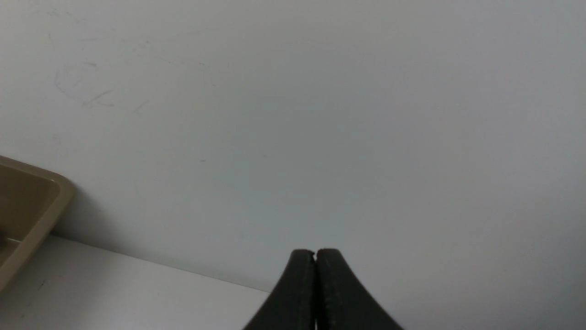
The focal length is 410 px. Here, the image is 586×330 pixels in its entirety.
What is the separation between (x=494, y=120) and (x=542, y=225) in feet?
0.604

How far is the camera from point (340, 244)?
0.556 metres

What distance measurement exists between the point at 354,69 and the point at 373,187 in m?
0.153

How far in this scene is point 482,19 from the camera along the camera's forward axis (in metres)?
0.391

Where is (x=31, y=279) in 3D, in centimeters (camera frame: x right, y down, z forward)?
(-29.9, 11.8, 46.0)

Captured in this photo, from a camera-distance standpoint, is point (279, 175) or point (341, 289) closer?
point (341, 289)

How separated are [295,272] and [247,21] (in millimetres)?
340

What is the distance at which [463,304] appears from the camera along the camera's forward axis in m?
0.626

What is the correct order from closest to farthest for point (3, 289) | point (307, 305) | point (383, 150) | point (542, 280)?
point (307, 305)
point (3, 289)
point (383, 150)
point (542, 280)

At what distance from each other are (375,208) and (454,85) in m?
0.177

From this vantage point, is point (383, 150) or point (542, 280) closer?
point (383, 150)

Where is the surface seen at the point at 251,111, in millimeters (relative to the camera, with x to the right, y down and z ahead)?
(-54, -65, 445)

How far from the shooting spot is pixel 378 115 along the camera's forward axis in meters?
0.448

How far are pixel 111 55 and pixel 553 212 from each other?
545mm

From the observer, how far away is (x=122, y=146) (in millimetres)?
468

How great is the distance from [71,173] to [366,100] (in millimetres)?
349

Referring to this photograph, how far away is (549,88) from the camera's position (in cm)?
43.0

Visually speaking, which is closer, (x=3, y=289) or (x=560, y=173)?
(x=3, y=289)

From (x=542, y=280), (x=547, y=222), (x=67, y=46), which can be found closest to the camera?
(x=67, y=46)

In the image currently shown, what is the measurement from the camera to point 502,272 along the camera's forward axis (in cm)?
59.0

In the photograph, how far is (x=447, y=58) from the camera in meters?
0.413

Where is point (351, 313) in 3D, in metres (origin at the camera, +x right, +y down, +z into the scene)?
(0.010, 0.028, 0.081)

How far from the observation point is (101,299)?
1.563 feet
